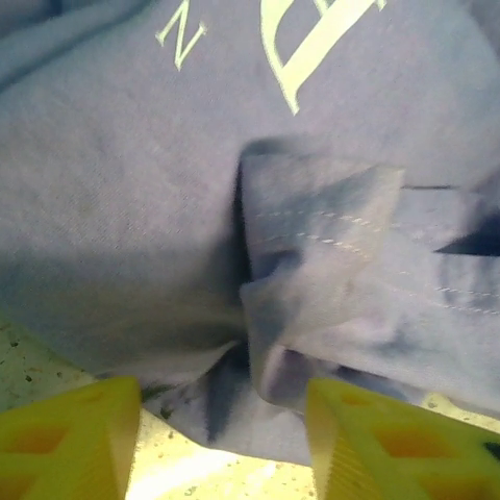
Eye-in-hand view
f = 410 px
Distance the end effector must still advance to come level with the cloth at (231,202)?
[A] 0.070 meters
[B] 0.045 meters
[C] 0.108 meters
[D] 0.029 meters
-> [D]
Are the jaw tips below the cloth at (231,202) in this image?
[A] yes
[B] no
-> [A]
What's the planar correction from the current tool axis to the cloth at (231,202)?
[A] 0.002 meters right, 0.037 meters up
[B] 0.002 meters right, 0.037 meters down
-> [A]
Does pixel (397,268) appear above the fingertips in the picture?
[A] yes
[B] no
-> [A]
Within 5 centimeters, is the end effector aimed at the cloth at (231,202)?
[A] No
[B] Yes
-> [B]
